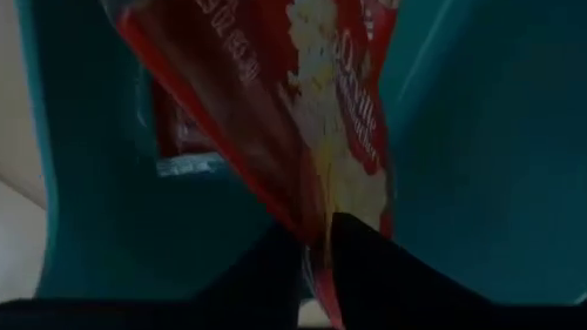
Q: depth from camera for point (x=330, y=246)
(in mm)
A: 99 millimetres
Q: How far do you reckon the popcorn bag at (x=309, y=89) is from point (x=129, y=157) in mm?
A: 101 millimetres
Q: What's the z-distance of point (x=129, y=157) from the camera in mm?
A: 164 millimetres
